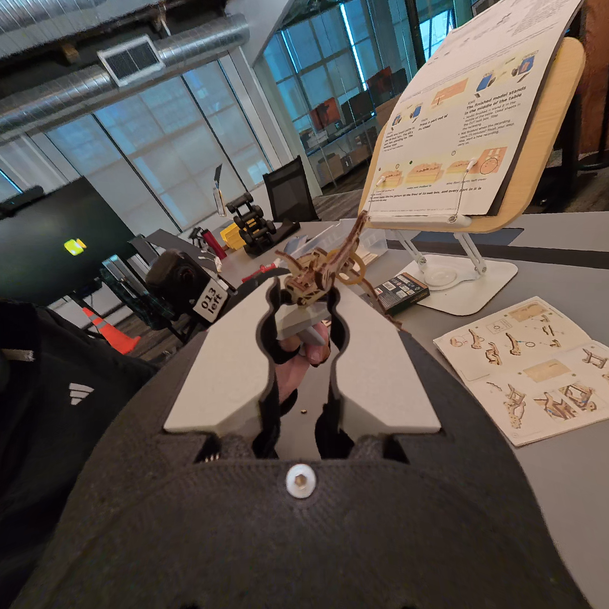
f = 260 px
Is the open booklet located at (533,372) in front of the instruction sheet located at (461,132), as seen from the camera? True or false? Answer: True.
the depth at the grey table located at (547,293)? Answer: 41.5 centimetres.
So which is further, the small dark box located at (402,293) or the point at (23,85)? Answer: The point at (23,85).
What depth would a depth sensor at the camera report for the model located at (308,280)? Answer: 14.1 centimetres.
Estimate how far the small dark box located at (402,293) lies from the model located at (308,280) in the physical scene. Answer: 45.1 centimetres.
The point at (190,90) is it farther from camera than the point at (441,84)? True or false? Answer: True.
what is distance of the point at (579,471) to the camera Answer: 24.7 centimetres.
